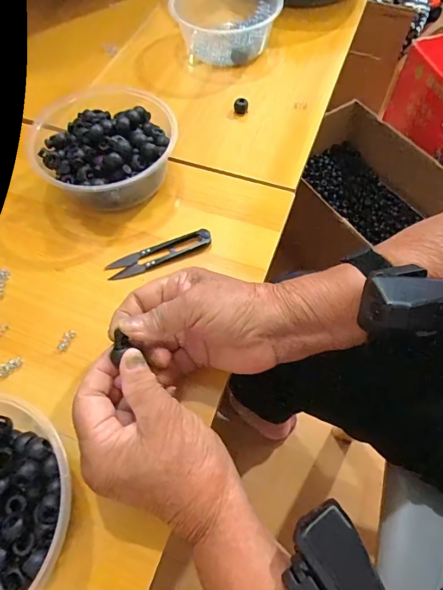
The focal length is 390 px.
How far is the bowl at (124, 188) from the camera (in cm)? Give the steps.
Endpoints: (27, 142), (176, 142)
True size ~ 15.4 cm
Apparent size = 176 - 27 = 149 px
Depth = focal length * true size / apparent size = 390 * 15.4 / 149 = 40.3 cm
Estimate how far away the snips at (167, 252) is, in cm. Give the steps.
Endpoints: (107, 270), (210, 233)
True size ~ 10.5 cm
Apparent size = sqrt((210 - 107)**2 + (270 - 233)**2) = 109 px
Depth = focal length * true size / apparent size = 390 * 10.5 / 109 = 37.6 cm
